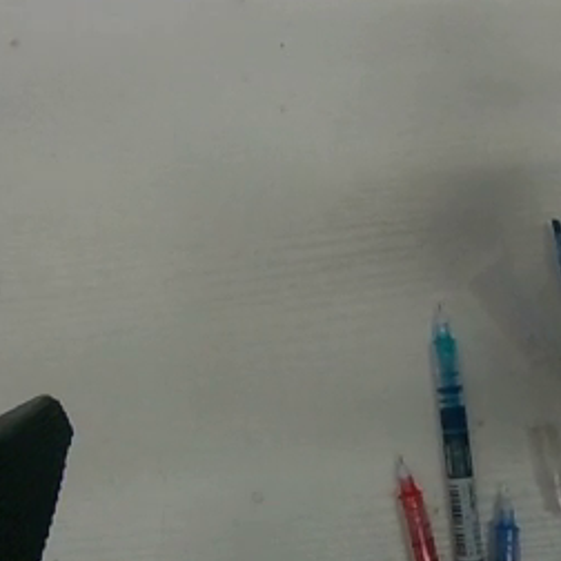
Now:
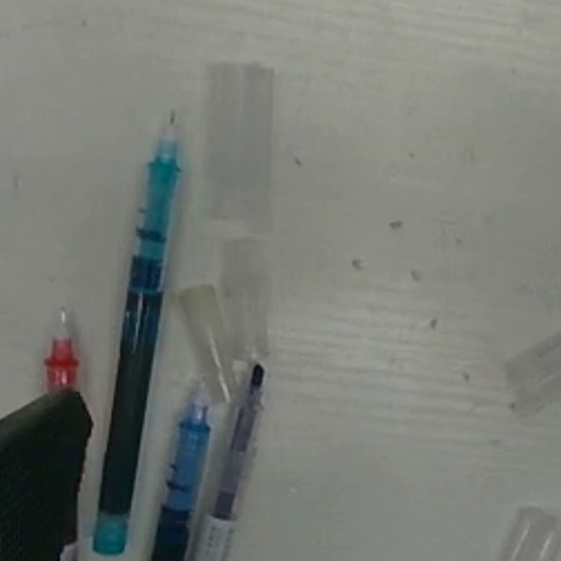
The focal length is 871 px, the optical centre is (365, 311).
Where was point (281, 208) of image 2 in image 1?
[531, 350]
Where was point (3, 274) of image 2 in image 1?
[351, 441]
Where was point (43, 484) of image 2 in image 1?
on the gripper
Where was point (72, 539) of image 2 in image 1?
out of view
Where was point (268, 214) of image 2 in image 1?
[523, 357]
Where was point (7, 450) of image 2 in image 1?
on the gripper
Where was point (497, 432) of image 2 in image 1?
out of view
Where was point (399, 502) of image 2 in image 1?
out of view
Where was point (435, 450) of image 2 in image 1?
out of view
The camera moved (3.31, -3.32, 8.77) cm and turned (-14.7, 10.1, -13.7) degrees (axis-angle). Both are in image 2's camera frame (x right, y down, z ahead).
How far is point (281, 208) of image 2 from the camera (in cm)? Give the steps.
Match in image 1: (531, 350)
Lens distortion: small
Without the rotation = (531, 350) rotated by (14.7, -10.1, 13.7) degrees = (391, 147)
Disparity in x = 391 − 281 = 110 px
Pixels from centre = 391 − 365 = 26 px
Depth = (focal length × move right − pixels from centre × move ahead) / disparity = (871 × 3.31 − 26 × 8.77) / 110 = (2883.01 − 228.02) / 110 = 2654.99 / 110 = 24.1 cm
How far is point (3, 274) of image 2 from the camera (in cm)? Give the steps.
Match in image 1: (351, 441)
Lens distortion: small
Without the rotation = (351, 441) rotated by (14.7, -10.1, 13.7) degrees = (192, 192)
Disparity in x = 192 − 3 = 189 px
Pixels from centre = 192 − 365 = -173 px
Depth = (focal length × move right − pixels from centre × move ahead) / disparity = (871 × 3.31 − (-173) × 8.77) / 189 = (2883.01 − (-1517.21)) / 189 = 4400.22 / 189 = 23.3 cm
